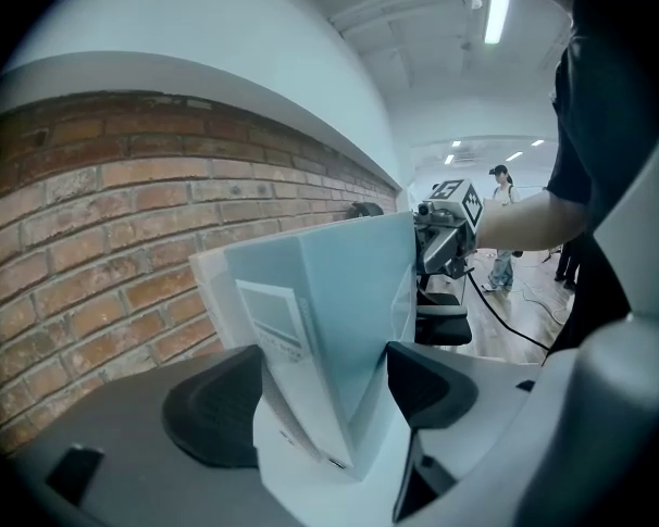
pixel x=397, y=153 distance from lens (centimetres):
220.1
pixel x=378, y=197 camera range (centimetres):
154.8
pixel x=256, y=390 camera depth (centimetres):
6.9
lens-to-pixel x=468, y=180 distance (centimetres):
20.4
